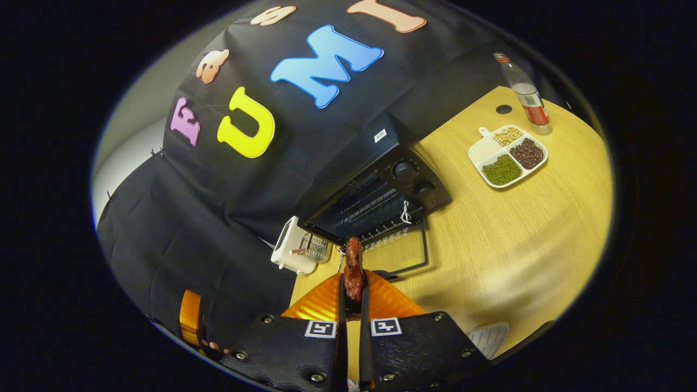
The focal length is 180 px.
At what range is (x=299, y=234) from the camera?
629mm

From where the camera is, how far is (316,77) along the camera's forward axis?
43.3 cm

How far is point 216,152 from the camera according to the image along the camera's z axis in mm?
668

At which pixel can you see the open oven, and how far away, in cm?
[381, 204], 47.8 cm

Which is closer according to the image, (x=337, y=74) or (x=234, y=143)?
(x=337, y=74)

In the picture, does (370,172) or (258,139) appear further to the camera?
(258,139)

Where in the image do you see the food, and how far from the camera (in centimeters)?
(354, 269), 11.6 centimeters

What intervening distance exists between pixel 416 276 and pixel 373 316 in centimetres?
26.4

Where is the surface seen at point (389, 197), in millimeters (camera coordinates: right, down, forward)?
(105, -7, 467)

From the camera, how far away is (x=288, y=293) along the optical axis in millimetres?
1096

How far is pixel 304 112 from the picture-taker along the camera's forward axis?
534mm

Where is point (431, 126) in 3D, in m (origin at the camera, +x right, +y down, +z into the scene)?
(0.276, -0.285, 0.501)

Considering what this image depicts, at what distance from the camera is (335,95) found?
1.565 feet

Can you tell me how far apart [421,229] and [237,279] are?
51.65 inches

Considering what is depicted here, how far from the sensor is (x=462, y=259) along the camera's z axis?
0.24 meters

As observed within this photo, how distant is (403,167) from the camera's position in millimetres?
271

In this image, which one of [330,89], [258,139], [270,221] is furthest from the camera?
[270,221]

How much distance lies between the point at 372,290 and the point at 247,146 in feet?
2.59

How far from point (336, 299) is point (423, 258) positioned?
0.26m
